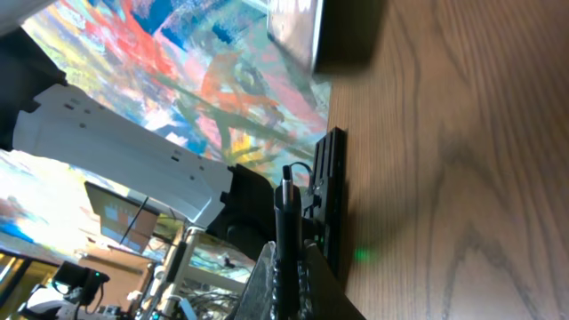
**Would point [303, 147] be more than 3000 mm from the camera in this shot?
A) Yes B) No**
B

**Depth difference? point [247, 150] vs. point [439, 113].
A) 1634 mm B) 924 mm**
B

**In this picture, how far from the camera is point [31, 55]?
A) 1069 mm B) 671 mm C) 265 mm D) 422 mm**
C

